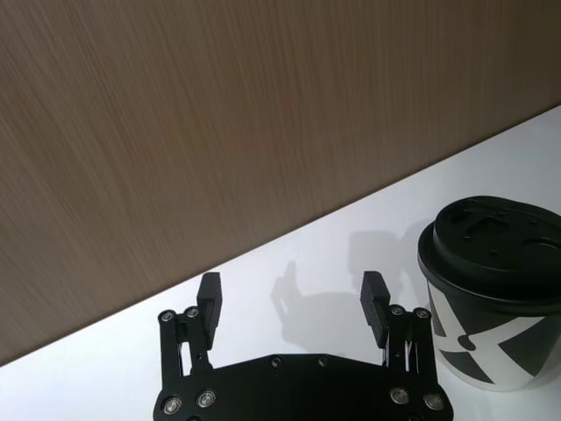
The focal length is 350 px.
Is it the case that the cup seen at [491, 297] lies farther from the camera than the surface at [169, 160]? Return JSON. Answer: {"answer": false}
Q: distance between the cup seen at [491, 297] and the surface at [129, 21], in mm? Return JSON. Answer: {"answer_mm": 325}
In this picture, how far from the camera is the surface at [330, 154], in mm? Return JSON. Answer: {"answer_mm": 425}
